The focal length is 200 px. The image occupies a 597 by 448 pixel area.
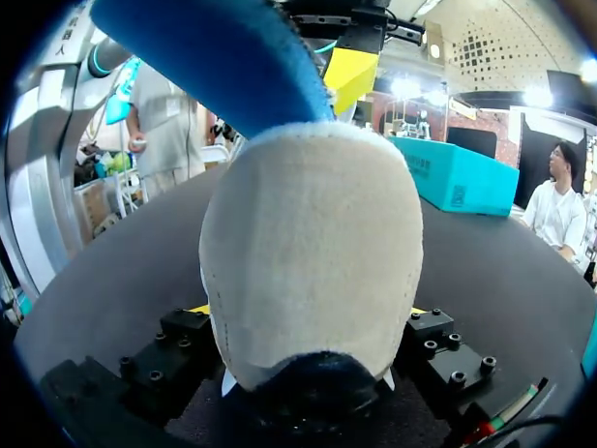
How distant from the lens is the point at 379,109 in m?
5.366

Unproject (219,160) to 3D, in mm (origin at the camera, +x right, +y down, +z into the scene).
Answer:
(-787, -629, 1838)

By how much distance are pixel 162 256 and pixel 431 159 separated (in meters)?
0.528

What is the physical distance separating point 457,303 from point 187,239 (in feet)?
1.010

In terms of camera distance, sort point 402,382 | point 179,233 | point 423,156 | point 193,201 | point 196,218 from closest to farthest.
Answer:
point 402,382, point 179,233, point 196,218, point 193,201, point 423,156

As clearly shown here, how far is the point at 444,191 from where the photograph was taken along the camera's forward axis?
33.6 centimetres

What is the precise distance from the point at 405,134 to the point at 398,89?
7.446 feet

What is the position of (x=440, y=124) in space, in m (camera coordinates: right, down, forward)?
(4.050, -2.912, 4.293)

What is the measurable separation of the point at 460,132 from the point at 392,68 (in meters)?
2.878

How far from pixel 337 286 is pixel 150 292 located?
18.1cm

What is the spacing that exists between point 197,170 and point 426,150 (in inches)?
36.97

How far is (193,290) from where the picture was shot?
0.154 m

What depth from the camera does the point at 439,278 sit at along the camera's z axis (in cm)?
16.7

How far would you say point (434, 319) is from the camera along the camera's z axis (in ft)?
0.220

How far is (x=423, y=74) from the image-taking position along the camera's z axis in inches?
159.98

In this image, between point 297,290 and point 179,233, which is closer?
point 297,290

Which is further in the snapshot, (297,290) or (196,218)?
(196,218)

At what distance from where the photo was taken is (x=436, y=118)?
4333mm

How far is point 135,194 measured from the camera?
1823mm

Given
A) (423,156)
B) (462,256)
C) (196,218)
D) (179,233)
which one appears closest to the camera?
(462,256)

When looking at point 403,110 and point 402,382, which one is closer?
point 402,382

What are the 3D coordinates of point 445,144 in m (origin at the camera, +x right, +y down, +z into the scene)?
(0.300, -0.166, 0.316)

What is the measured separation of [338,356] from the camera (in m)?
0.046
